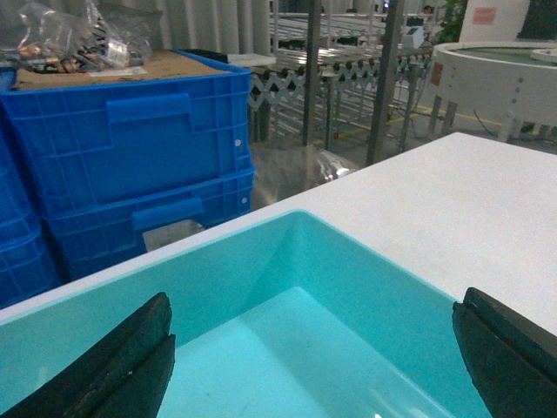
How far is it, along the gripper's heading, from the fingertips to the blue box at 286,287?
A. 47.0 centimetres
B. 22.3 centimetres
B

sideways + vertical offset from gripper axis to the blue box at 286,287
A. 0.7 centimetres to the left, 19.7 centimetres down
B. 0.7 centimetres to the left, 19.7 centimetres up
A

